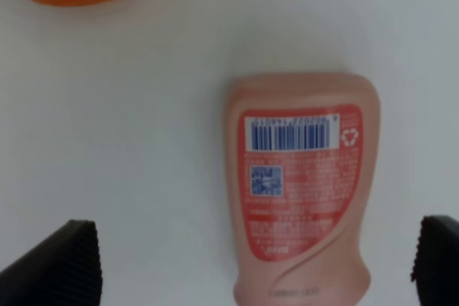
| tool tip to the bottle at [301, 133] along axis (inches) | 1.4 |
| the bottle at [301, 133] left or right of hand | right |
